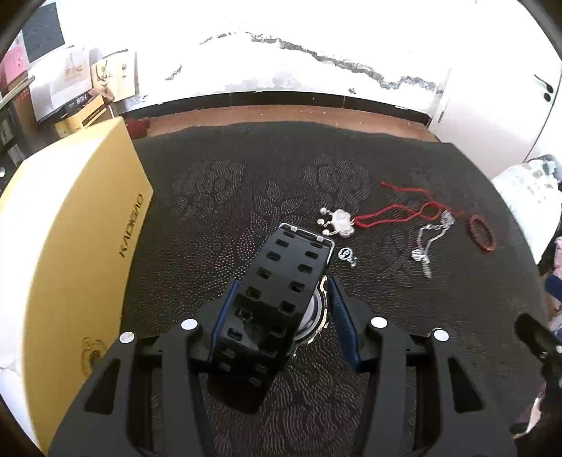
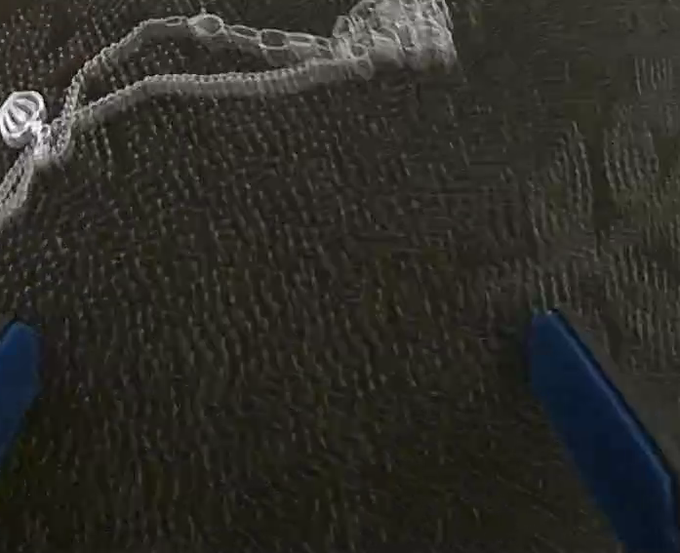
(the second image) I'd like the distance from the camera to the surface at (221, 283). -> Around 12.0 centimeters.
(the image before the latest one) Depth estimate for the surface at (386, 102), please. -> Around 132.2 centimeters.
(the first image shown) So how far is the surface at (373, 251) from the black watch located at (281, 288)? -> Around 15.4 centimeters.
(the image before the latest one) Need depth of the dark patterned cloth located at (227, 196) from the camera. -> Around 23.9 centimeters.
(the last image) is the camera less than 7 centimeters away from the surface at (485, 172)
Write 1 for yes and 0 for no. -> 0
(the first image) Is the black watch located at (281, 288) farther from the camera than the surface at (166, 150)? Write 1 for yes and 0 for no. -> 0
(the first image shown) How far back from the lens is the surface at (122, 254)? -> Around 16.5 centimeters.
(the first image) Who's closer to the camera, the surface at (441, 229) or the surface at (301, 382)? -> The surface at (301, 382).
